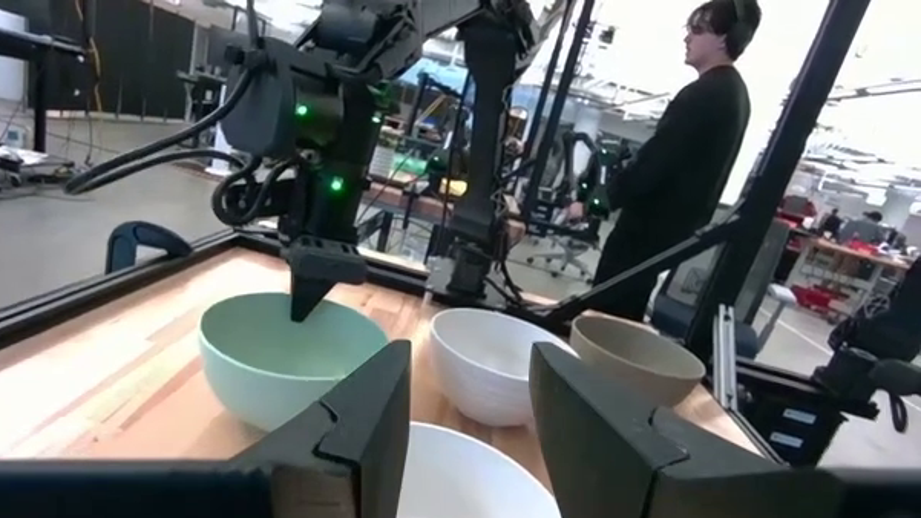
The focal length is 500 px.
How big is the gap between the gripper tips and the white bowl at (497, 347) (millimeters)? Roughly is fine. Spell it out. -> Four hundred thirty-nine millimetres.
